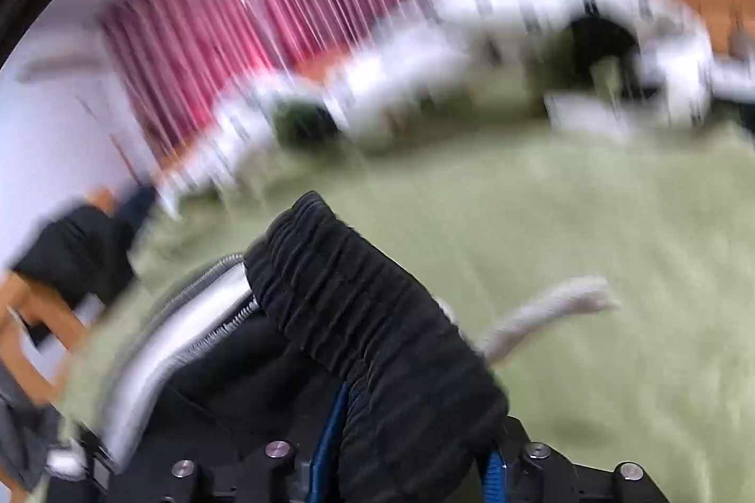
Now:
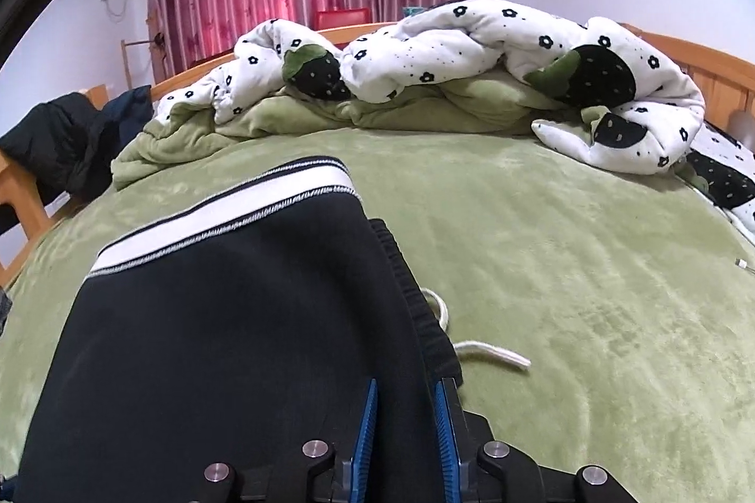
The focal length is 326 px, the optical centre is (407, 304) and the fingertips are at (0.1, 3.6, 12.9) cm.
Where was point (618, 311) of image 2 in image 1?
[717, 328]
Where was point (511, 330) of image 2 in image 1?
[606, 393]
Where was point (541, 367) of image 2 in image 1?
[646, 443]
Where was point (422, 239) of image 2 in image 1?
[468, 289]
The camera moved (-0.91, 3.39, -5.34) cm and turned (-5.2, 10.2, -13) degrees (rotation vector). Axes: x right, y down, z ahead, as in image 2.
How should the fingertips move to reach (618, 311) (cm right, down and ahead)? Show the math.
Match in image 1: (717, 328)
Lens distortion: too large to triangulate
Depth ≈ 21.4 cm
Right of the camera ≈ 16.3 cm
Down from the camera ≈ 0.5 cm
From the fingertips = (right, down, depth) - fingertips = (16.3, 0.5, 21.4) - (0.1, 3.6, 12.9) = (16.2, -3.1, 8.5) cm
Is that point where the fingertips would close? no
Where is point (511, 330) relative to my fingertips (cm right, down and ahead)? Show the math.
Match in image 1: (606, 393)
Lens distortion: too large to triangulate
Depth ≈ 20.9 cm
Right of the camera ≈ 6.9 cm
Down from the camera ≈ 1.7 cm
From the fingertips = (right, down, depth) - fingertips = (6.9, 1.7, 20.9) - (0.1, 3.6, 12.9) = (6.8, -1.9, 8.0) cm
Is that point where the fingertips would close? no
